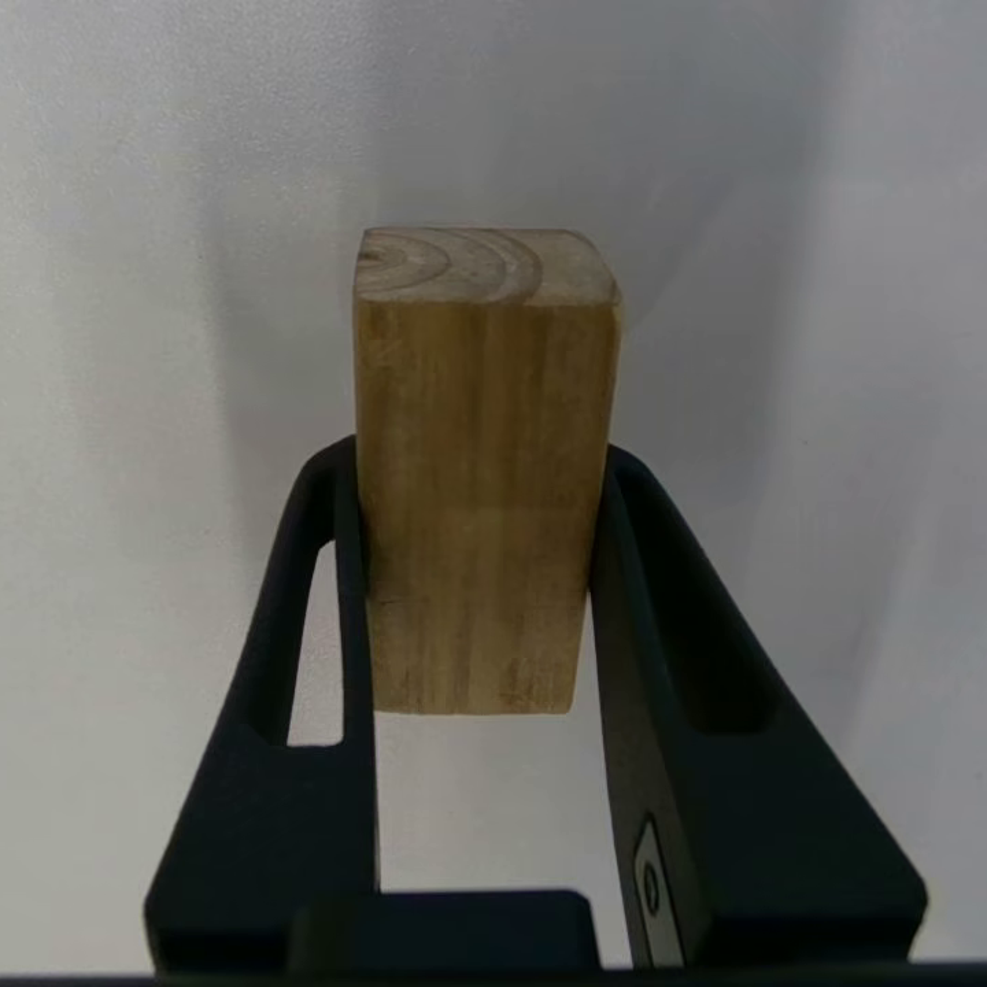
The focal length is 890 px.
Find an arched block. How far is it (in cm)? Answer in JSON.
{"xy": [483, 466], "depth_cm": 10.2}
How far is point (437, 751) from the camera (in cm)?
17.5
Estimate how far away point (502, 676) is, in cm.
11.6
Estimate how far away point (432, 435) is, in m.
0.10
